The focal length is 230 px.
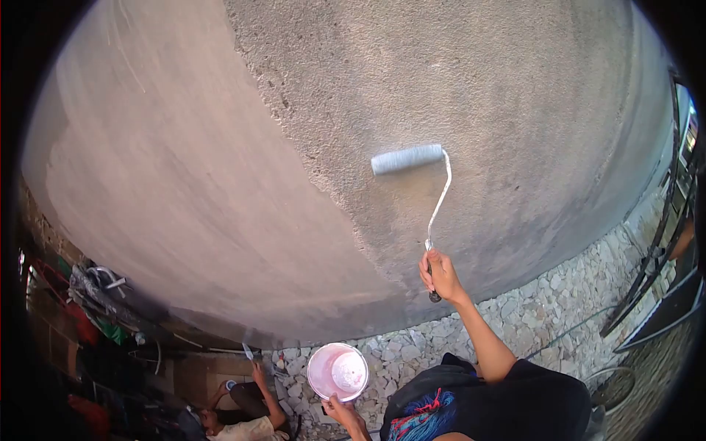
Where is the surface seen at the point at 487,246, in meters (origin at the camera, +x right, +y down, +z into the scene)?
(0.414, 0.078, 0.685)

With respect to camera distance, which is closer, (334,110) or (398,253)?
(334,110)

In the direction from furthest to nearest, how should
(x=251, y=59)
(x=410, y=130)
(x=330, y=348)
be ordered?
(x=330, y=348) > (x=410, y=130) > (x=251, y=59)

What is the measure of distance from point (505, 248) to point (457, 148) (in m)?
0.58

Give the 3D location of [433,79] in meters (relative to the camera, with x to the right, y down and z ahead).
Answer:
(0.095, -0.200, 0.259)

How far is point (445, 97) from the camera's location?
0.927 feet

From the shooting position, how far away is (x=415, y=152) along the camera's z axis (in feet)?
1.08

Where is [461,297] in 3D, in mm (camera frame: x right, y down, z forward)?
(190, 145, 399)

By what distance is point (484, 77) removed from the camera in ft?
0.84

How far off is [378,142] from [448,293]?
30.2 cm

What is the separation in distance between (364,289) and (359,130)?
56.0 cm

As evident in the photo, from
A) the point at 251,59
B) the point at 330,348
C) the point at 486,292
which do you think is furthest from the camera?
the point at 486,292

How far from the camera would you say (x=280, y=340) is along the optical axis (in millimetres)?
1438

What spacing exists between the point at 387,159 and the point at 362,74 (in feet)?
0.44

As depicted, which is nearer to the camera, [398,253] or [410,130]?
[410,130]

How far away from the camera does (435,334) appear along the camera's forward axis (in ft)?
4.37

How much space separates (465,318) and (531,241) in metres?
0.63

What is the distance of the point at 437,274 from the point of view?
405mm

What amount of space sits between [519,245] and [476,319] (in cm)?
56.3

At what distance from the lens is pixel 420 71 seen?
248mm

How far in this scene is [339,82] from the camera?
0.809 feet

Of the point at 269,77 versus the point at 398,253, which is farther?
the point at 398,253

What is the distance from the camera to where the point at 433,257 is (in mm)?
399
